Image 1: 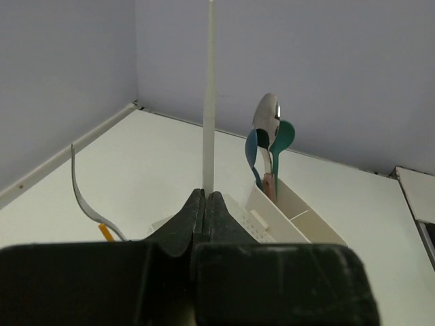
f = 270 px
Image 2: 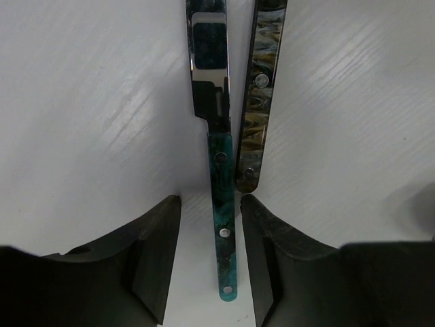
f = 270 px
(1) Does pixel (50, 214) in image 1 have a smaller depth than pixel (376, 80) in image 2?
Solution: No.
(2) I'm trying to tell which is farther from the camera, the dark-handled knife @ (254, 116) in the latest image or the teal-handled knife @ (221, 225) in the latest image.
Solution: The teal-handled knife.
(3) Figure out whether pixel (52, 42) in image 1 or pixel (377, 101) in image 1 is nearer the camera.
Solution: Pixel (52, 42) in image 1.
